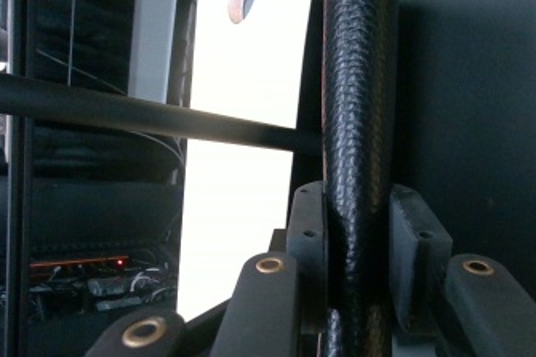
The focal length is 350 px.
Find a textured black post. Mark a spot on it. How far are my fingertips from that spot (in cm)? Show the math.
Where the fingertips would meet: pixel (349, 215), depth ≈ 11.4 cm
Textured black post: pixel (360, 20), depth ≈ 9.3 cm
Forward = object depth - fingertip depth = 9.3 - 11.4 = -2.1 cm
Right of the fingertips ≈ 0.1 cm
Down from the fingertips ≈ -5.4 cm
Total distance = sqrt(forward^2 + right^2 + down^2) = sqrt((-2.1)^2 + 0.1^2 + (-5.4)^2) = 5.8 cm
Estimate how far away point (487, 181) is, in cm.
14.8
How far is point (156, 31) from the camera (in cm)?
132.9
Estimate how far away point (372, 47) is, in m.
0.093
